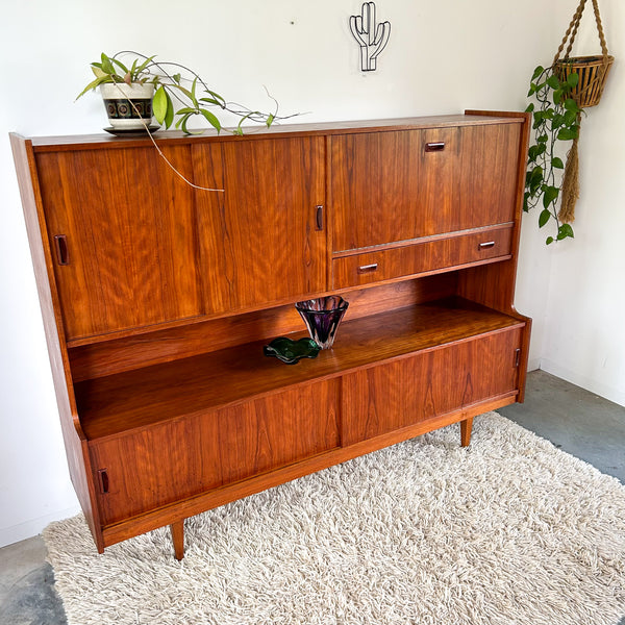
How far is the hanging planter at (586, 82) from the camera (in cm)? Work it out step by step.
Edge pixels: (555, 66), (611, 66)
Real size ≈ 22.6 cm
Apparent size = 611 − 555 = 56 px
Focal length ≈ 610 px
Depth = focal length × real size / apparent size = 610 × 22.6 / 56 = 246.2 cm
